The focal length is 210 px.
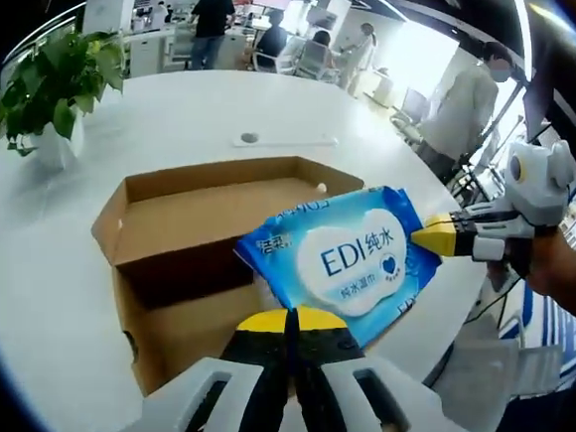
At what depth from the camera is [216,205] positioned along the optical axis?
0.258 metres

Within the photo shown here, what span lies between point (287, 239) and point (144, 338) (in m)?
0.174

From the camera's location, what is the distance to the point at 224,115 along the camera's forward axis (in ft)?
1.609

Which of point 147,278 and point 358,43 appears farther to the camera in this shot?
point 358,43

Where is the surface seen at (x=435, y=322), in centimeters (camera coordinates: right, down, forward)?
(28.0, 20.5, 28.9)

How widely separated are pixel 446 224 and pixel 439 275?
308mm

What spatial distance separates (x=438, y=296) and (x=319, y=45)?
9.928 feet

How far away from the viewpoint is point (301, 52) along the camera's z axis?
7.189 feet

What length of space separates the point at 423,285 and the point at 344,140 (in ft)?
1.670

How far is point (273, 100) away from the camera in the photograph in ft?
2.047

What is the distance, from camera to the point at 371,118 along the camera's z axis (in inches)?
32.00

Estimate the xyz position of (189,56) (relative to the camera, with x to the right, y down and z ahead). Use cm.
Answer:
(-131.0, -208.2, 191.4)

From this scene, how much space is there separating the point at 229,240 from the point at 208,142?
299 millimetres

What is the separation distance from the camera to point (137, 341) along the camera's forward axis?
12.3cm

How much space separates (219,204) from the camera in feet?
0.856

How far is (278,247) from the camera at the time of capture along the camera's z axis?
0.436 feet

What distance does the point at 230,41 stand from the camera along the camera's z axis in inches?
75.28

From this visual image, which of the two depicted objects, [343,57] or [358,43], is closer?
[358,43]

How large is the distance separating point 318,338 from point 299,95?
833mm

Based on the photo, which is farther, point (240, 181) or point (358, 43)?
point (358, 43)

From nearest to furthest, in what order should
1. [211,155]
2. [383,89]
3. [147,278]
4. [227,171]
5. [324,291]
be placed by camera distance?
[324,291] → [147,278] → [227,171] → [211,155] → [383,89]

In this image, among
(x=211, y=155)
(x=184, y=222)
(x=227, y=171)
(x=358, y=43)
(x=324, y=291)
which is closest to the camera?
(x=324, y=291)

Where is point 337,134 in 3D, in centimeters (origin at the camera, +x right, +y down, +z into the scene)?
(14.8, -24.7, 59.0)
